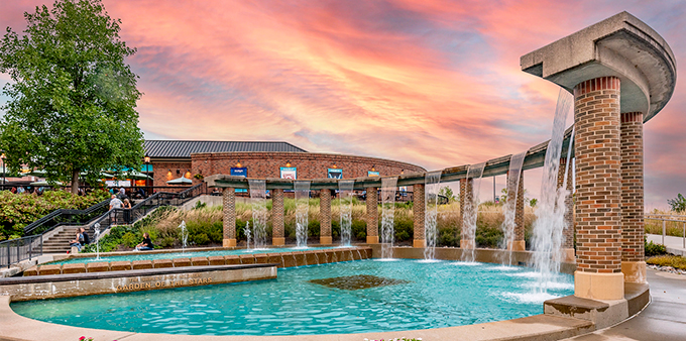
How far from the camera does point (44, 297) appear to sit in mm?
10227

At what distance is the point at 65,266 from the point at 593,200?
14.0 metres

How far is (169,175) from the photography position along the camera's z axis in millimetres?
47344

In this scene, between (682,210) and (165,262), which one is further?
(682,210)

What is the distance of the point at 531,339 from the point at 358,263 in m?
13.4

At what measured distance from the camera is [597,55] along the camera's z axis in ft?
23.3

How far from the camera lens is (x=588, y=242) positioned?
7.61m

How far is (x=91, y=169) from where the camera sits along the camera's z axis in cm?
2938

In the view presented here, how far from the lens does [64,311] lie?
889 centimetres

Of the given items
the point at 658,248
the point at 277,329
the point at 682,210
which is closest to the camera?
the point at 277,329

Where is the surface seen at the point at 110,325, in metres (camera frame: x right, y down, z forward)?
(-4.34, 2.89, 7.57)

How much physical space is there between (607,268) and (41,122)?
3289 centimetres

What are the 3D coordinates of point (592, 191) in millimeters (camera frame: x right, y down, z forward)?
(4678, 387, 7602)

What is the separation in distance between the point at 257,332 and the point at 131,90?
31318mm

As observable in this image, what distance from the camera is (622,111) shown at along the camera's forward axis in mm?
9773

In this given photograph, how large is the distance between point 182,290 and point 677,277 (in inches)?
580

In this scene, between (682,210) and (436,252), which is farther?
(682,210)

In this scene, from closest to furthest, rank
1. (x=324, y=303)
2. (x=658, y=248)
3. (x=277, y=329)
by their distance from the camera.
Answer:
(x=277, y=329), (x=324, y=303), (x=658, y=248)

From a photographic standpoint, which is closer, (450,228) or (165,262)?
(165,262)

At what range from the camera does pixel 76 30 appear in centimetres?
2948

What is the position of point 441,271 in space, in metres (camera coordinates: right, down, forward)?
(3.82, 3.94, 15.76)

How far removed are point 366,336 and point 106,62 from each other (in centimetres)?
3285

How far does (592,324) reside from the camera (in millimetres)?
6391
